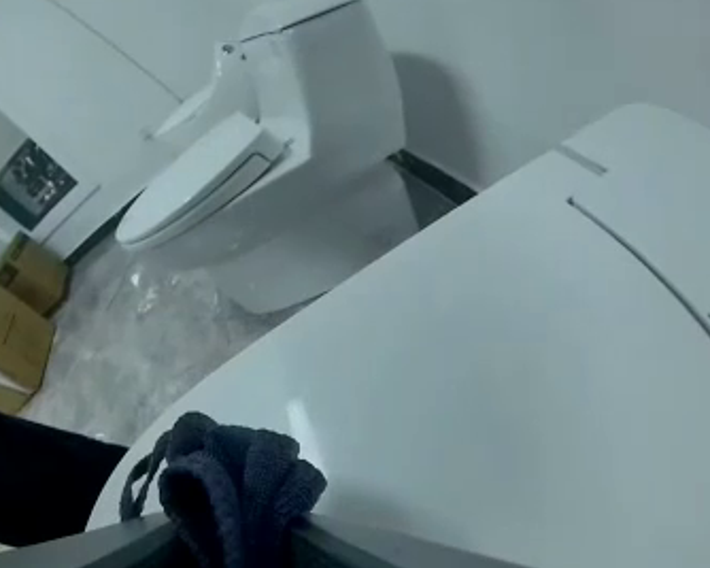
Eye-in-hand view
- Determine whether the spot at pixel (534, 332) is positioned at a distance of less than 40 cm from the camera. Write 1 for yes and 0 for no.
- 1
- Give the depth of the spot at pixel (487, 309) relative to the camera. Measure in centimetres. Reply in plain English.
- The camera is separated from the spot at pixel (487, 309) by 20.6 cm.
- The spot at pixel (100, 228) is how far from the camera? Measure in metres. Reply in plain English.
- The spot at pixel (100, 228) has a depth from the camera of 2.063 m.
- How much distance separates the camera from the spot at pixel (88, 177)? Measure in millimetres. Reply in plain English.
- Looking through the camera, the spot at pixel (88, 177) is about 1857 mm away.
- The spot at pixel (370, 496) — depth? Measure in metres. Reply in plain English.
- The camera sees the spot at pixel (370, 496) at a depth of 0.154 m.
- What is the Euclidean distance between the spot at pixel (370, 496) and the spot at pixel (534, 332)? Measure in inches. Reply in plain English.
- The segment joining the spot at pixel (370, 496) and the spot at pixel (534, 332) has a length of 5.1 in.
